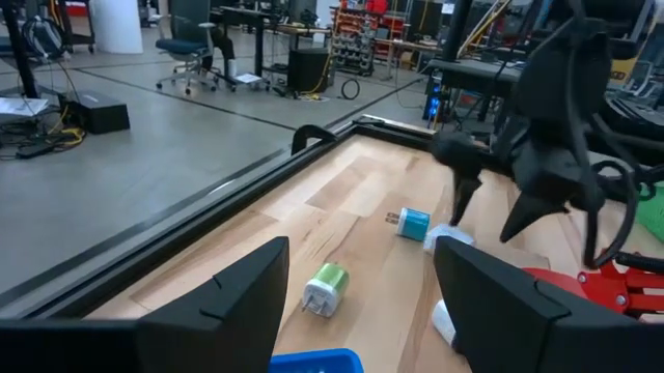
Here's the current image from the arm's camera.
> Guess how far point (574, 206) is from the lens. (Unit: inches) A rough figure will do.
Around 14 inches.
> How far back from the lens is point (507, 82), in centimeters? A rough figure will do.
Around 87 centimeters.
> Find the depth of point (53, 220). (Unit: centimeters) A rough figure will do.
Around 163 centimeters.
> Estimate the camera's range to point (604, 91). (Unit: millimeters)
Around 246 millimeters.
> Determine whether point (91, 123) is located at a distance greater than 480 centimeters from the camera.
No.
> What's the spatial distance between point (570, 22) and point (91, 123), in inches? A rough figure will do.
Around 119 inches.
